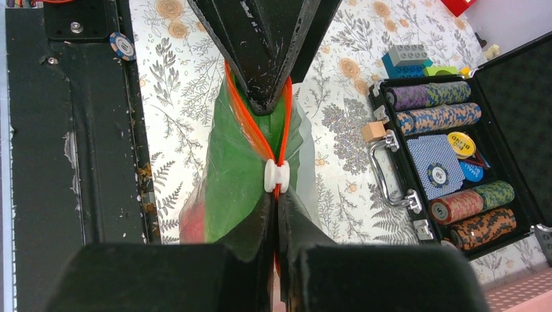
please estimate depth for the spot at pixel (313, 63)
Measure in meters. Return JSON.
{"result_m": 0.467}
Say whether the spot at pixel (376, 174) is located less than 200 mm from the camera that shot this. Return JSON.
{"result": false}
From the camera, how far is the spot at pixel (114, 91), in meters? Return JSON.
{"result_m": 0.358}
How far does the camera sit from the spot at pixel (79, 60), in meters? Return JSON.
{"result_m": 0.355}
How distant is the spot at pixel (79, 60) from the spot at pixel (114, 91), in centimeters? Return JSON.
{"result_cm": 5.9}
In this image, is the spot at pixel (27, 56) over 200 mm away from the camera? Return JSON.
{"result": true}
